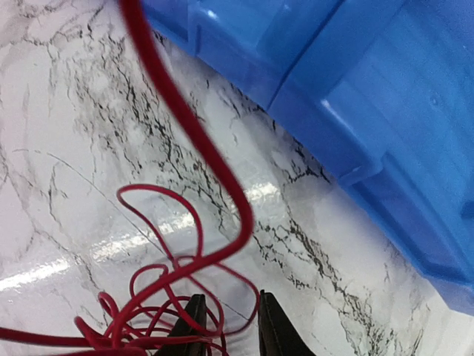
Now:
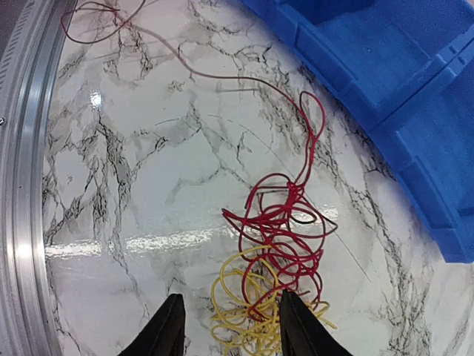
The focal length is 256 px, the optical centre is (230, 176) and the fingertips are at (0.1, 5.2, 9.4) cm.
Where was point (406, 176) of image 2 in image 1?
[369, 191]
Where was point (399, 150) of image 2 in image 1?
[343, 139]
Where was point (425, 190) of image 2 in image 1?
[412, 219]
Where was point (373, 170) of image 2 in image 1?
[302, 175]
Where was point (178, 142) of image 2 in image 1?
out of view
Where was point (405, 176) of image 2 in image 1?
[366, 192]
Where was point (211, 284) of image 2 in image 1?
out of view
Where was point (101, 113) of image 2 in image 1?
out of view
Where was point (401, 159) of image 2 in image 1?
[350, 165]
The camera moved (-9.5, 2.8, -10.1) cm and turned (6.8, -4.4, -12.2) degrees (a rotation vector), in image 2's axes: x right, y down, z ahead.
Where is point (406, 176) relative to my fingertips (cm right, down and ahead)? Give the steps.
Match in image 1: (369, 191)
Lens distortion: significant, but it mostly cancels in the depth
With the camera's turn undone = (369, 191) rotated by (-6.8, 4.4, 12.2) degrees = (389, 257)
Shift in y = 257 - 176 = 81 px
Pixels from centre = 257 - 176 = 81 px
Depth = (focal length * move down - pixels from centre * move ahead) / shift = (256 * 2.8 - 81 * (-10.1)) / 81 = (716.8 - (-818.1)) / 81 = 1534.9 / 81 = 18.9 cm
Right of the camera: about 15.5 cm
Down from the camera: about 0.0 cm
Offset = (right, down, depth) - fingertips = (15.5, 0.0, 18.9) - (0.1, 5.2, 9.4) = (15.4, -5.2, 9.5) cm
Between the fingers? no
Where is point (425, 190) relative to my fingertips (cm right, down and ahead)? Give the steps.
Match in image 1: (412, 219)
Lens distortion: significant, but it mostly cancels in the depth
With the camera's turn undone = (412, 219) rotated by (-6.8, 4.4, 12.2) degrees = (433, 299)
Shift in y = 299 - 190 = 109 px
Pixels from centre = 299 - 176 = 123 px
Depth = (focal length * move down - pixels from centre * move ahead) / shift = (256 * 2.8 - 123 * (-10.1)) / 109 = (716.8 - (-1242.3)) / 109 = 1959.1 / 109 = 18.0 cm
Right of the camera: about 17.2 cm
Down from the camera: about 1.3 cm
Offset = (right, down, depth) - fingertips = (17.2, 1.3, 18.0) - (0.1, 5.2, 9.4) = (17.1, -3.9, 8.6) cm
Between the fingers? no
